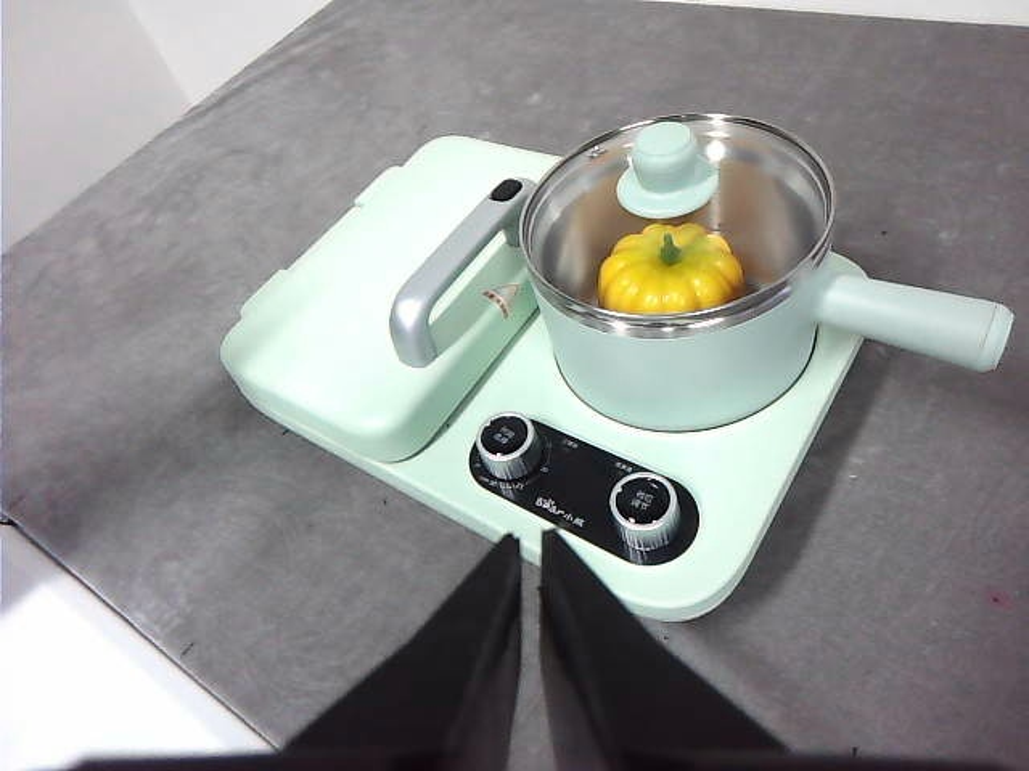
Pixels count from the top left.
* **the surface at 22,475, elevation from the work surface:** 0 inches
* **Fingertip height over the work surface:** 11 inches
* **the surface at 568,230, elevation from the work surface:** 5 inches
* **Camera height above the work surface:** 15 inches
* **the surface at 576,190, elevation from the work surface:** 5 inches
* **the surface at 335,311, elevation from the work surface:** 3 inches
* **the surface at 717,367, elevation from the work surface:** 4 inches
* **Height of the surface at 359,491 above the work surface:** 0 inches
